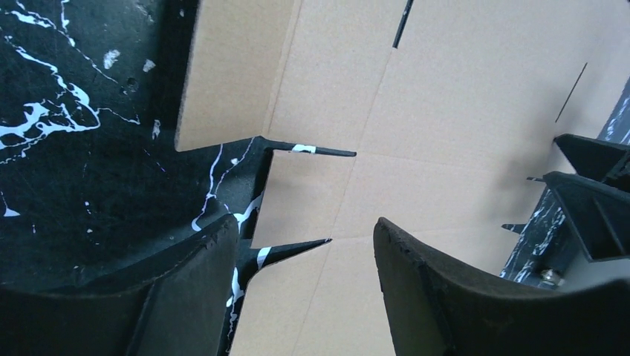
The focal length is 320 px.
The distance from the camera to pixel x=426, y=164 is 0.23 m.
Seen from the camera, pixel x=525, y=15 lies at a depth of 0.22 m.
Seen from the camera, pixel x=367, y=239 lies at a depth of 0.23 m.
As far as I can tell, pixel x=502, y=35 is 0.22 m from the camera.
